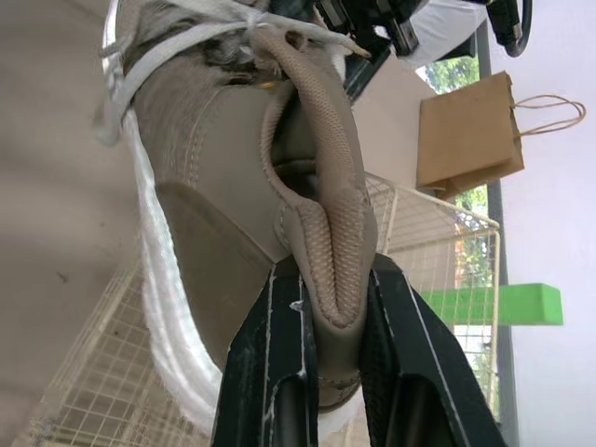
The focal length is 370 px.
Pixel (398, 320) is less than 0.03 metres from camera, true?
nope

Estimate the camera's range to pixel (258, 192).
0.10 metres

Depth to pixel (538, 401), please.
0.58 metres

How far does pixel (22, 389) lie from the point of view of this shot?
0.26 metres

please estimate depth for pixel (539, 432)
0.57 metres

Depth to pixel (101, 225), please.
0.32 metres

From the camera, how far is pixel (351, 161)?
0.09 metres

